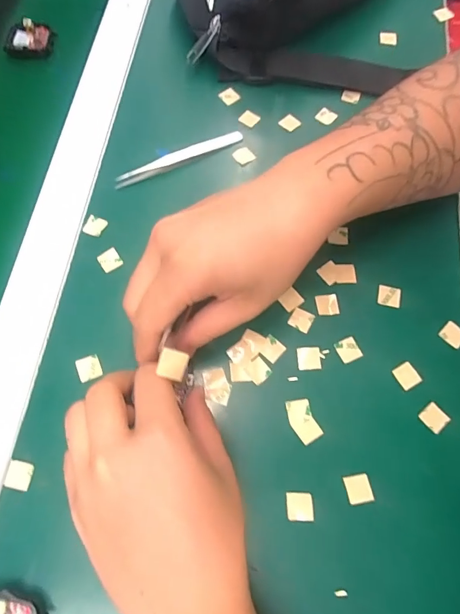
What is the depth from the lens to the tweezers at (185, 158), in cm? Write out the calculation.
Edge pixels: (115, 184), (240, 133)
True span parallel to the image plane ≈ 11.4 cm
Span in the image = √((240 − 115)² + (184 − 133)²) = 135 px
Focal length ≈ 400 px
Depth = focal length × true span / span in the image = 400 × 11.4 / 135 = 33.8 cm
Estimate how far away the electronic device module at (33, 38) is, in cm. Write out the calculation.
Edge pixels: (6, 39), (55, 39)
True span parallel to the image plane ≈ 4.7 cm
Span in the image = 55 − 6 = 49 px
Depth = focal length × true span / span in the image = 400 × 4.7 / 49 = 38.4 cm
